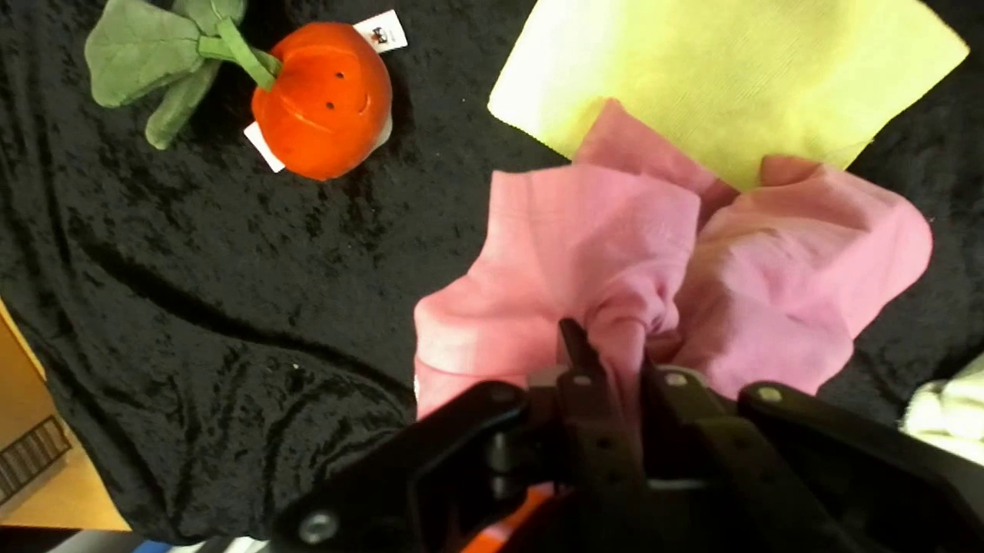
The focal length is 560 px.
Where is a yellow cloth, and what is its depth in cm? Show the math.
Position in the image: (759, 77)
Edges: (491, 94), (924, 94)
Span in pixels = 924 - 491 = 433 px
True span ≈ 23.4 cm
Distance = focal length × true span / span in pixels = 560 × 23.4 / 433 = 30.3 cm
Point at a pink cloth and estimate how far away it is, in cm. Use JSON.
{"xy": [643, 279], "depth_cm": 15.8}
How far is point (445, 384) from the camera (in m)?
0.180
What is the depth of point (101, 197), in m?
0.420
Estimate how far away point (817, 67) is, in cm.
29.8
